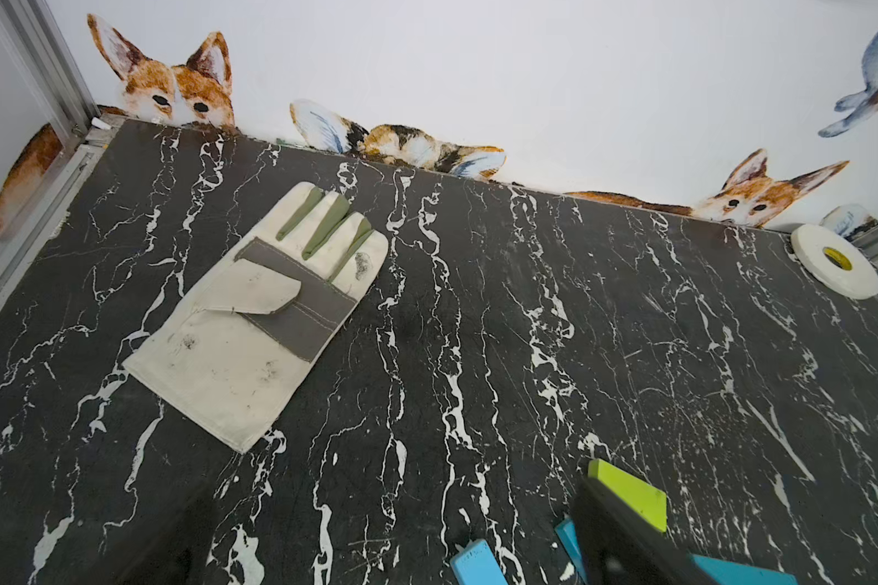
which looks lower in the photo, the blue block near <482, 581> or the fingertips The blue block near <482, 581>.
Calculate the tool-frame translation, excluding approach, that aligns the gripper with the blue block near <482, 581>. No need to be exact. 6cm to the right; 20cm down.
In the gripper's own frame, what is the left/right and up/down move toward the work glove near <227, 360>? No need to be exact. 14cm to the left; 10cm down.
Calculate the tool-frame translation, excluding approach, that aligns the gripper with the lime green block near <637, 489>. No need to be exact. 20cm to the right; 19cm down.
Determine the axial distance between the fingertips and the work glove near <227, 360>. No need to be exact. 19cm.
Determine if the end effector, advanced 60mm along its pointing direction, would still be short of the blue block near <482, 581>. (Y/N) Y.
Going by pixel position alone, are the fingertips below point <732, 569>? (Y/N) N.
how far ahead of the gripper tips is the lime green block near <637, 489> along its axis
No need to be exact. 14cm.
